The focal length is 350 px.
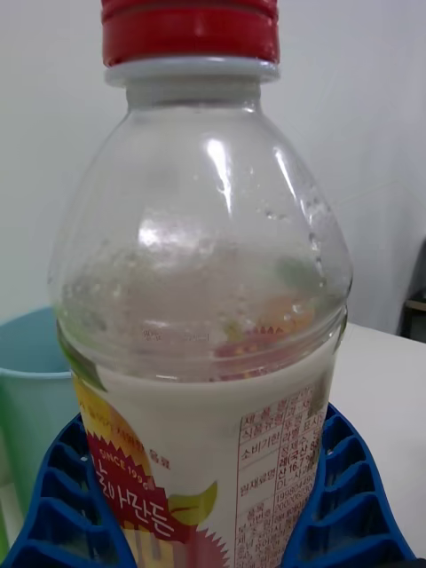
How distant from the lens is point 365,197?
937 millimetres

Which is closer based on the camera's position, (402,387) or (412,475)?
(412,475)

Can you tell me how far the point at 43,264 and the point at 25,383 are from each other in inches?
8.54

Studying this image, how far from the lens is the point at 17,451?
0.258 m

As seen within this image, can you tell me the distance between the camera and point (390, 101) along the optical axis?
2.962 ft

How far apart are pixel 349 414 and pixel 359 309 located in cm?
62.0

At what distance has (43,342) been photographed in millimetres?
347

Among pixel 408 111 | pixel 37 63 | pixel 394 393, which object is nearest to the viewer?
pixel 37 63

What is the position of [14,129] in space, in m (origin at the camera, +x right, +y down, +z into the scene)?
(-0.207, -0.165, 0.363)

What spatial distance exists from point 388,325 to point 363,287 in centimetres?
32.9

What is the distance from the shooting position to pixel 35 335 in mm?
341

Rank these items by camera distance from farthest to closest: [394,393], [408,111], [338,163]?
[408,111] > [338,163] > [394,393]

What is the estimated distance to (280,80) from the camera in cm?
61.5

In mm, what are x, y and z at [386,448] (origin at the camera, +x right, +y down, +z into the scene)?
(231, 214, 457)

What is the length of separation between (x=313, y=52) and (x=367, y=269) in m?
0.624

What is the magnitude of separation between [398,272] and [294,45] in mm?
905

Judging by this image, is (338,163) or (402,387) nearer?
(402,387)

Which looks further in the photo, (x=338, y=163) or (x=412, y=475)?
(x=338, y=163)

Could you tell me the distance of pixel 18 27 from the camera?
34.8 centimetres

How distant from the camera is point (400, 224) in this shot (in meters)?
1.148

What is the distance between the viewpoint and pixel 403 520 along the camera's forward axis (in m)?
0.360

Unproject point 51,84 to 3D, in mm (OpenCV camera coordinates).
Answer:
(-174, -220, 378)

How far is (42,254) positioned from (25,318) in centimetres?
10.4
